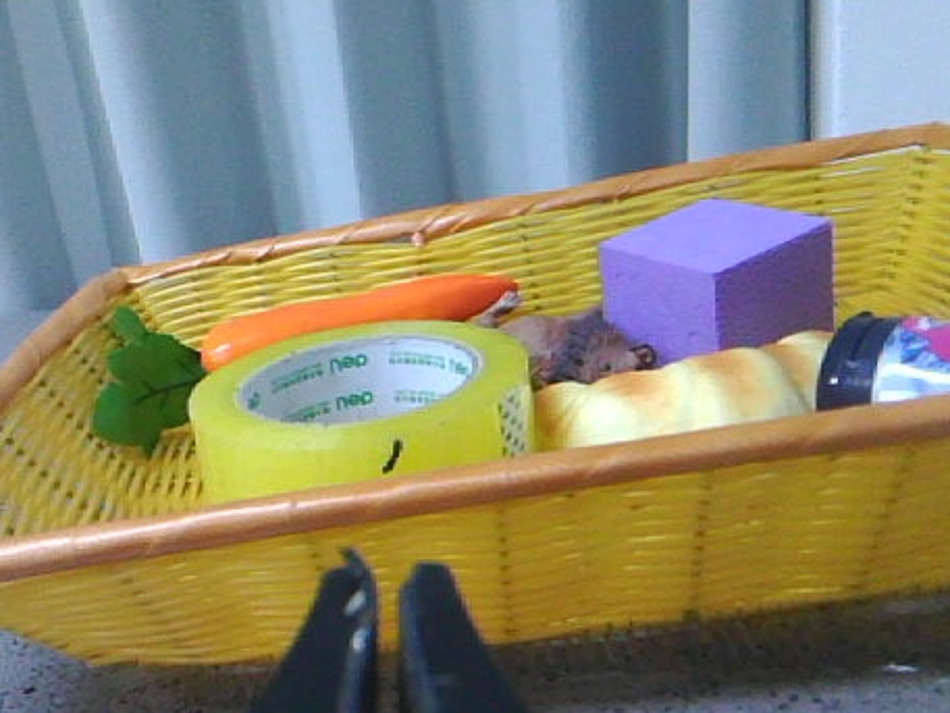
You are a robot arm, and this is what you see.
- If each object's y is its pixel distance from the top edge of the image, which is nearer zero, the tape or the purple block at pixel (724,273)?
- The purple block
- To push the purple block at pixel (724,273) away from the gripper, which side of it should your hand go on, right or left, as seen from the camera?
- Left
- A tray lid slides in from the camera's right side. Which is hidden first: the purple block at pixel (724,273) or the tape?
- The purple block
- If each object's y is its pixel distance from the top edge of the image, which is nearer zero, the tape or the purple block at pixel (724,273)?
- The purple block
